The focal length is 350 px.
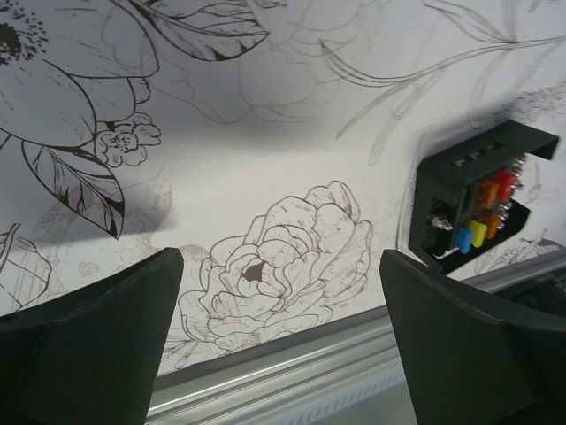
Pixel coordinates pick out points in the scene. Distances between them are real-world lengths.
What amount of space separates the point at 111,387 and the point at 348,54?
15.3 centimetres

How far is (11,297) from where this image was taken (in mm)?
146

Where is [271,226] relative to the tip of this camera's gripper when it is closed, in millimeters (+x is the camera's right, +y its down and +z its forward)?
(-1, -11, 41)

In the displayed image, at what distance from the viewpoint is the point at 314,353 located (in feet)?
0.962

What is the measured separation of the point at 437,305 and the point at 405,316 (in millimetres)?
27

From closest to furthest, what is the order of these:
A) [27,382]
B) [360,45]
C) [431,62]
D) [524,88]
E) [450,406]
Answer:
[27,382]
[450,406]
[360,45]
[431,62]
[524,88]

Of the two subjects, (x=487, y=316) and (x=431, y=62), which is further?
(x=431, y=62)

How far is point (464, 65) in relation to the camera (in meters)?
0.192

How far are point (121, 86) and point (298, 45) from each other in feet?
0.234

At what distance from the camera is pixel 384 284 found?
145 mm

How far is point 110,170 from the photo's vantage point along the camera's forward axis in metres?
0.136

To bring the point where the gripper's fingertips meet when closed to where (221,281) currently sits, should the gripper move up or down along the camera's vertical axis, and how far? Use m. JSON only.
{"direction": "down", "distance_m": 0.020}

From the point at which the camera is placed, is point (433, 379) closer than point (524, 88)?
Yes

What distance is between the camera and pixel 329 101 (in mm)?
165

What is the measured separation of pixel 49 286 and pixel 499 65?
26.6cm

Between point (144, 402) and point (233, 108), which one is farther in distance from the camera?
point (233, 108)

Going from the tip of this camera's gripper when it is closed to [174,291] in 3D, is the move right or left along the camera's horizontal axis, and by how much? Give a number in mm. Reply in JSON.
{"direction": "left", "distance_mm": 38}

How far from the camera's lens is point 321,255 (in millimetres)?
225

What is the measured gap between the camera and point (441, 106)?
0.201 meters

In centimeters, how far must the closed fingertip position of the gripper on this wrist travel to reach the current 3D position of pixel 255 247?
4.6

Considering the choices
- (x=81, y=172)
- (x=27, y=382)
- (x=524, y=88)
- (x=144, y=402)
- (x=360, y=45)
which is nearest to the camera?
(x=27, y=382)

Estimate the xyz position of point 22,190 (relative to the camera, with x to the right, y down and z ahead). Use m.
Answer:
(-0.095, -0.008, 0.125)

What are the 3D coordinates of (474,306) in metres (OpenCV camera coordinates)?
(0.046, 0.022, 0.083)

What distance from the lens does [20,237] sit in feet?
0.440

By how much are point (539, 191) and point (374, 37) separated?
10.50 inches

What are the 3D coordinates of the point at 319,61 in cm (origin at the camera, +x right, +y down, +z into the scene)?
(1.6, -6.7, 15.1)

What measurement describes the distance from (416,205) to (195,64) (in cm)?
17.3
